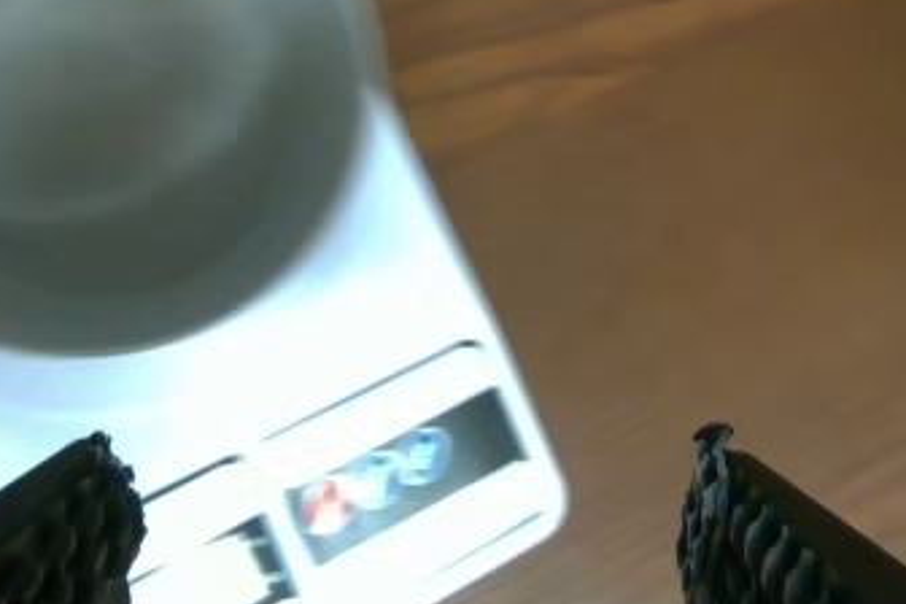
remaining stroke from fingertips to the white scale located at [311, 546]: 98mm
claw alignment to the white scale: left: 27mm and down: 116mm
